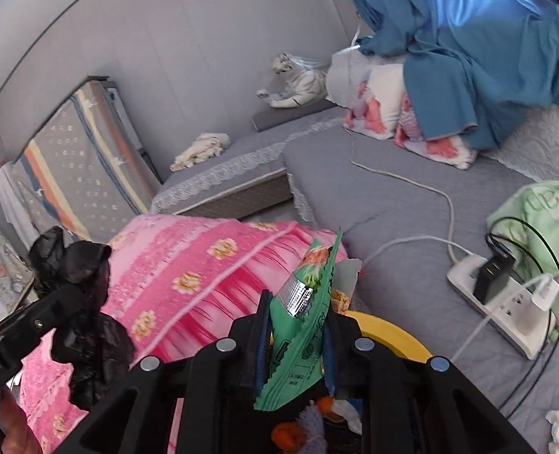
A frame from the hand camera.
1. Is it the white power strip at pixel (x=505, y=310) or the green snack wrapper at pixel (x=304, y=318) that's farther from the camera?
white power strip
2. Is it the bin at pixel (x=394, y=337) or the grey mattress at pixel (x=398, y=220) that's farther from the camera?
grey mattress
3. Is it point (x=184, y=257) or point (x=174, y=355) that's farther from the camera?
point (x=184, y=257)
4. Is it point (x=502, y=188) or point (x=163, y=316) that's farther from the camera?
point (x=502, y=188)
